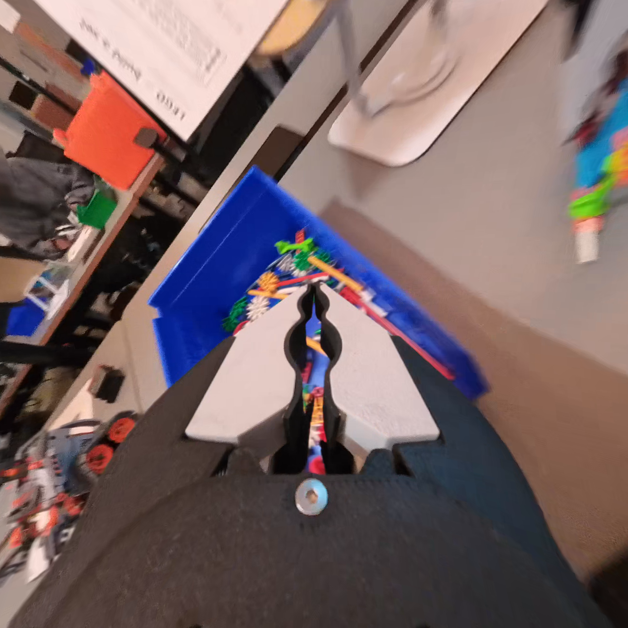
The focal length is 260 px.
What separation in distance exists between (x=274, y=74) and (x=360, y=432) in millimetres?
3120

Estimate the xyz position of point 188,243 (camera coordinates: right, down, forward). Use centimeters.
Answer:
(-25.3, -14.2, 52.9)

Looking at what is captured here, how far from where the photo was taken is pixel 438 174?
11.05 inches

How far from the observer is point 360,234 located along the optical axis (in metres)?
0.312

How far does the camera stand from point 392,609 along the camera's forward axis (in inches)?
1.47

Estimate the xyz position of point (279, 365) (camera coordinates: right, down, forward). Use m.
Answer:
(-0.011, 0.016, 0.083)

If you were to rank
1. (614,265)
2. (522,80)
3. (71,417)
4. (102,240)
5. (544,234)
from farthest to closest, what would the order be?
(102,240) → (71,417) → (522,80) → (544,234) → (614,265)

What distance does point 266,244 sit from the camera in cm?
35.1

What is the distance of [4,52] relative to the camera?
3398mm

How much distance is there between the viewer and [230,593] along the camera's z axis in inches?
1.53

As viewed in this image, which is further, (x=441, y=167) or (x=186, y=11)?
(x=441, y=167)

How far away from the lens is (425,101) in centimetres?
31.2

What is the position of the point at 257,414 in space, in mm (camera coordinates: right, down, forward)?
(-15, 26, 68)

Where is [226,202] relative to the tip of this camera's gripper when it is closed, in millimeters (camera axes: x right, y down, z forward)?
(-99, -110, 145)

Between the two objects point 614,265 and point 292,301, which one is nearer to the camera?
point 292,301

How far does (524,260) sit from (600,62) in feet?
0.398

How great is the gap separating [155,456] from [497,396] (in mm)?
228

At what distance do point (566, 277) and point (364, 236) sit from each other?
18.1cm

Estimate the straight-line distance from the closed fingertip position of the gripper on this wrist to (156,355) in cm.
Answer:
43.8

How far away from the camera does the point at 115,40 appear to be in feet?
0.667

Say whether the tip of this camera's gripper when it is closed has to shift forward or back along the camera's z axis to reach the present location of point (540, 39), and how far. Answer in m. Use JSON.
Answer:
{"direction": "forward", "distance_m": 0.111}

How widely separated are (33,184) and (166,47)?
2.156 meters

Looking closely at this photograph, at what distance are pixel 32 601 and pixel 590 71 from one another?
0.312 metres

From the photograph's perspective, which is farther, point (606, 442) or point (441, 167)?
point (441, 167)

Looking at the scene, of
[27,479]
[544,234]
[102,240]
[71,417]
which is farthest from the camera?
[102,240]

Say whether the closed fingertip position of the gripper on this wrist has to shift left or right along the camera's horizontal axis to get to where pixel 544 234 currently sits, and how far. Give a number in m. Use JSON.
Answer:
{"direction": "right", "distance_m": 0.188}

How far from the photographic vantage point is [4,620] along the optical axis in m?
0.502
